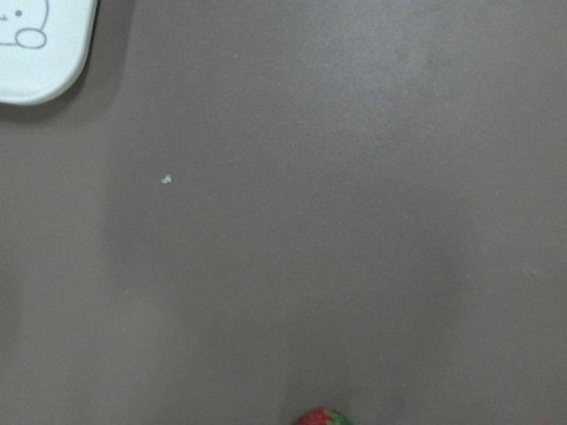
Query: Depth estimate for point x=423, y=175, please.
Result: 8.9 inches
Query: What distance separates point x=289, y=384 from the camera?
Result: 8.6 inches
Query: In this picture, how far from the camera is point x=87, y=327?
Result: 8.8 inches
Query: Compute the norm of the vector from point x=392, y=38 to point x=544, y=350.
Result: 7.5 inches
Query: Tell me how far into the scene point x=541, y=312 sits, measured from the camera.
Result: 8.6 inches
Query: the depth at point x=385, y=165?
Result: 8.9 inches
